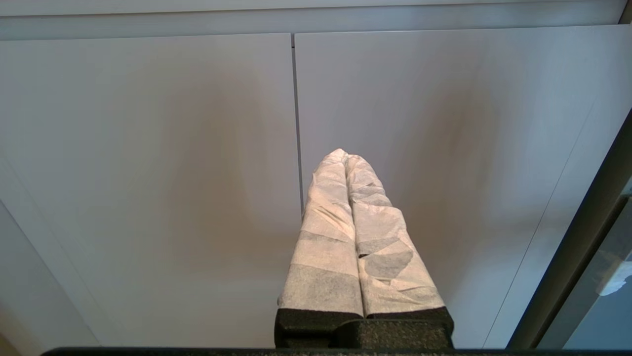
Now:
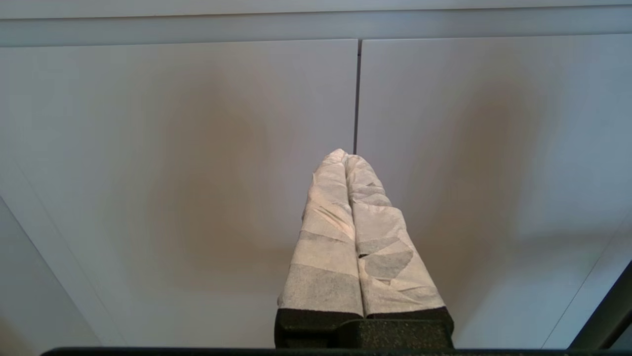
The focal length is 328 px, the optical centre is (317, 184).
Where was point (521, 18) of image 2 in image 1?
[438, 15]
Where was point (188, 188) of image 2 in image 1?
[157, 170]
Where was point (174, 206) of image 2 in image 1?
[146, 187]
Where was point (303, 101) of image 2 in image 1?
[254, 89]
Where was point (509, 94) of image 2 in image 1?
[437, 82]
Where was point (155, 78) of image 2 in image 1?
[122, 69]
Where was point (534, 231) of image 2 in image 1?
[476, 210]
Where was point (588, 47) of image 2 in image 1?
[500, 41]
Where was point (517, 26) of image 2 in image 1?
[436, 22]
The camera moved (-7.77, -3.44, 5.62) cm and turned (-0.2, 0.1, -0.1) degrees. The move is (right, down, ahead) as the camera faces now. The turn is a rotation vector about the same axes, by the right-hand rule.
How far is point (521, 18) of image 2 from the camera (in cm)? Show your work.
Same point in image 1: (438, 15)
Lens distortion: small
Corrected for the turn = (438, 15) rotated by (0.2, -0.1, 0.1) degrees = (438, 14)
Parallax in x = 438 - 521 = -83 px
Pixels from centre = 438 - 317 = 121 px
Depth = (focal length * move right - pixels from centre * move ahead) / parallax = (328 * (-7.77) - 121 * 5.62) / (-83) = (-2548.56 - 680.02) / (-83) = -3228.58 / (-83) = 38.9 cm
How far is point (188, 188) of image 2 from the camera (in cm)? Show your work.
Same point in image 1: (157, 170)
Lens distortion: small
Corrected for the turn = (157, 170) rotated by (0.2, -0.1, 0.1) degrees = (156, 169)
Parallax in x = 156 - 188 = -32 px
Pixels from centre = 156 - 317 = -161 px
Depth = (focal length * move right - pixels from centre * move ahead) / parallax = (328 * (-7.77) - (-161) * 5.62) / (-32) = (-2548.56 - (-904.82)) / (-32) = -1643.74 / (-32) = 51.4 cm
